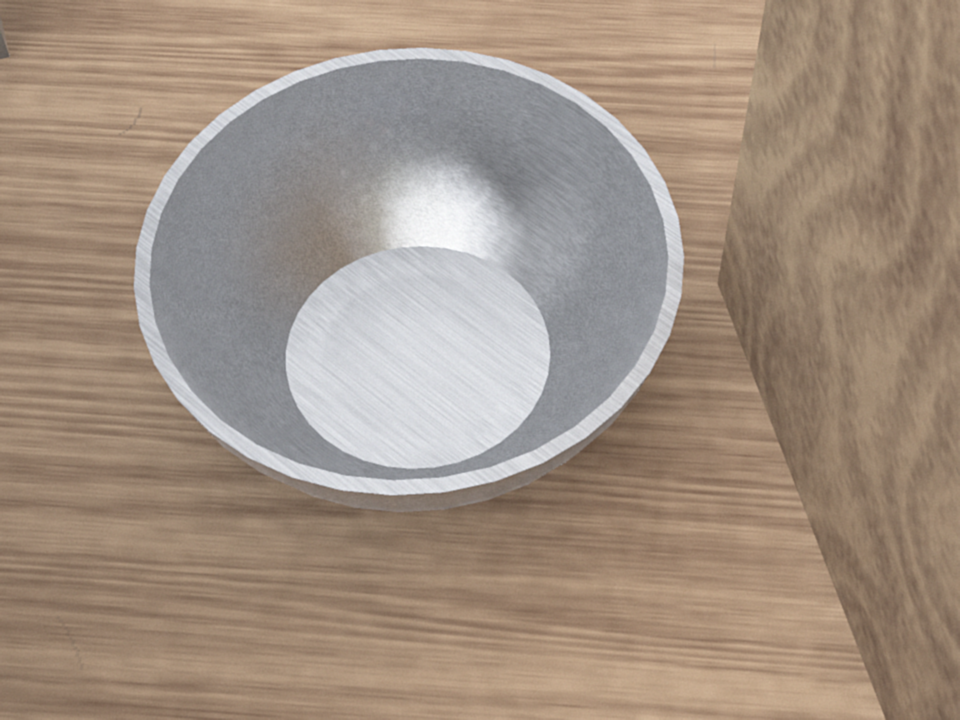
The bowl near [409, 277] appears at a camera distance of 380 mm.
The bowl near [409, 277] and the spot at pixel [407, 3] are 87 mm apart.
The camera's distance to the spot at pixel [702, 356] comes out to 373 mm.
